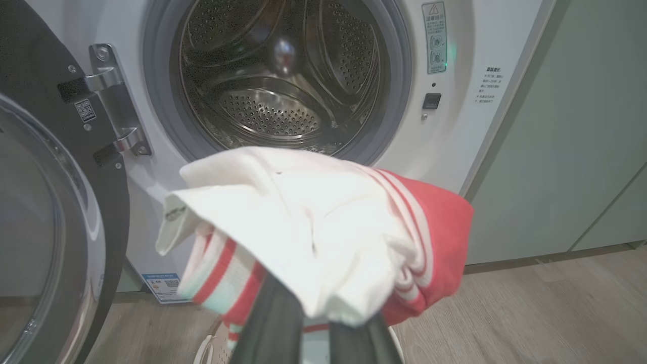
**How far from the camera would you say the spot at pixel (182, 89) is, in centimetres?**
Looks like 34 centimetres.

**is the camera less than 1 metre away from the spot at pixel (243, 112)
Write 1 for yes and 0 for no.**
1

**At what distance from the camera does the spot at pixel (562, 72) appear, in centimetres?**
Depth: 33 centimetres.

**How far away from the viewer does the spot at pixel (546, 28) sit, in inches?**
It's roughly 11 inches from the lens.

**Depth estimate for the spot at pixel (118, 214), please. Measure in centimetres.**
30 centimetres from the camera.

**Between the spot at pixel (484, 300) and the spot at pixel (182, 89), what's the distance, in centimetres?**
About 80 centimetres.

